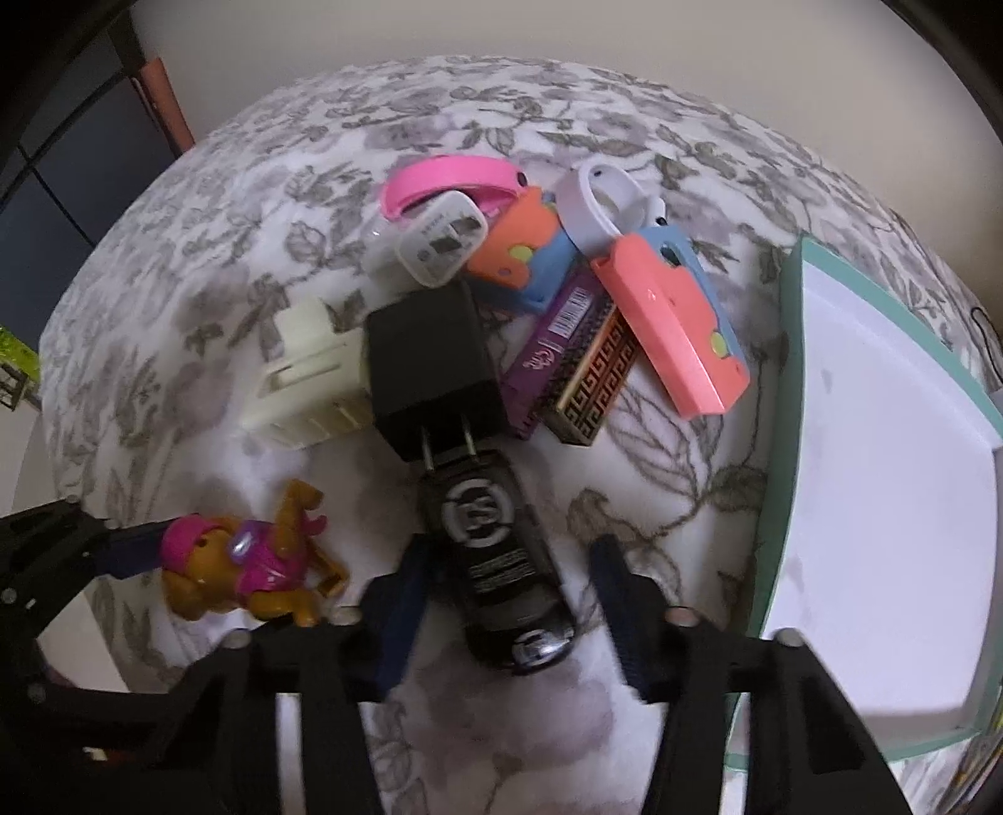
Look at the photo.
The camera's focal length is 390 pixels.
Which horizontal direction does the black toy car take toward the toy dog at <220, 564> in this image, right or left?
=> Left
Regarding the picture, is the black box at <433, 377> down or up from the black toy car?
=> Up
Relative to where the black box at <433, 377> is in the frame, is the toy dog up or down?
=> Down
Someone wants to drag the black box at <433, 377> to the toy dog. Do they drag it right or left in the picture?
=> Left
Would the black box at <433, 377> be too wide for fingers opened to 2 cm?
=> Yes
